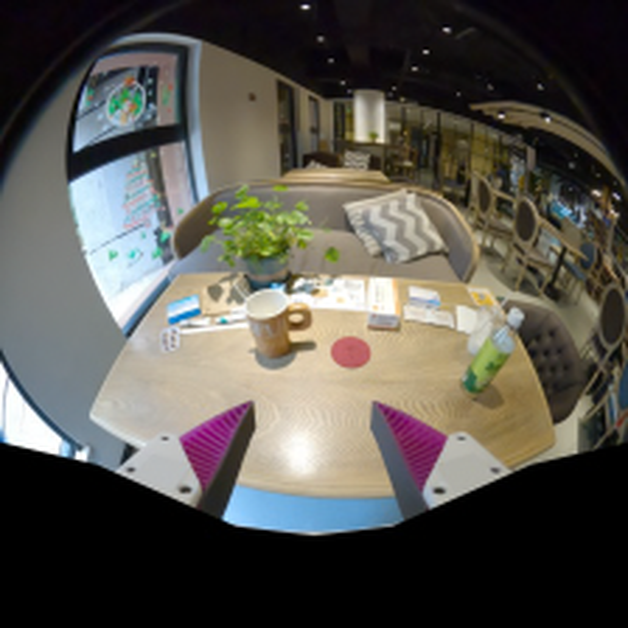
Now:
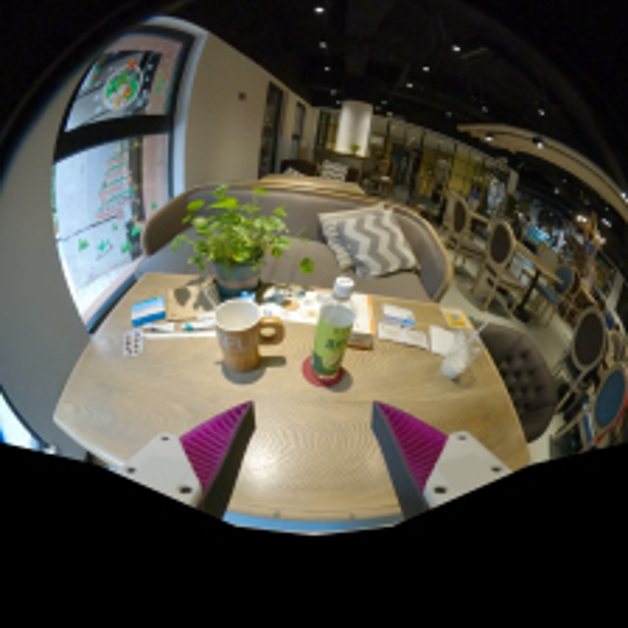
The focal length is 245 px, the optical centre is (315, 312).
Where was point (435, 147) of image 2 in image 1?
[452, 127]
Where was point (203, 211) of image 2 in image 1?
[227, 212]
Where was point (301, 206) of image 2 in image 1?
[325, 198]
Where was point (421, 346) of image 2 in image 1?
[447, 325]
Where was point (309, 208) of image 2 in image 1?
[334, 200]
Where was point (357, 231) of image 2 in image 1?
[382, 217]
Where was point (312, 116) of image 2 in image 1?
[327, 108]
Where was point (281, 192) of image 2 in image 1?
[304, 186]
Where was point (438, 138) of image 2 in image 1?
[454, 119]
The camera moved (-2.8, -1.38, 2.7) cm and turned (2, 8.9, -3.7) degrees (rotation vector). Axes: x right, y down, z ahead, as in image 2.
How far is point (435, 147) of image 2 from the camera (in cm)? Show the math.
Match in image 1: (452, 127)
Lens distortion: too large to triangulate
Estimated depth ≈ 454.2 cm
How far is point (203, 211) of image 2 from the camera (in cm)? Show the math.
Match in image 1: (227, 212)
Lens distortion: too large to triangulate
Estimated depth ≈ 144.2 cm
